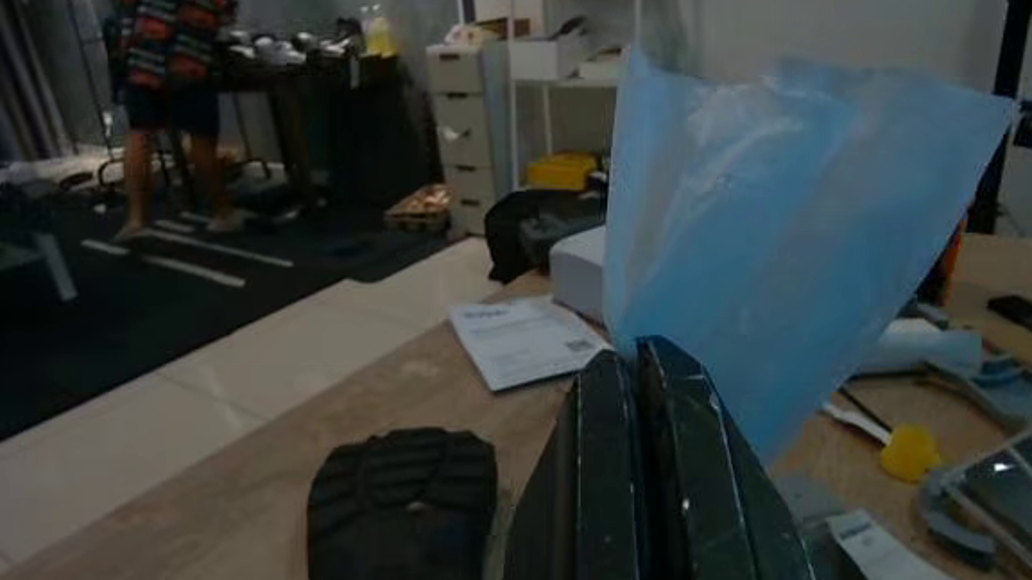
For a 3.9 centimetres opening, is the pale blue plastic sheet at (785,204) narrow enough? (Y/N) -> N
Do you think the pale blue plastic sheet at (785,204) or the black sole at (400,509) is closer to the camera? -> The pale blue plastic sheet.
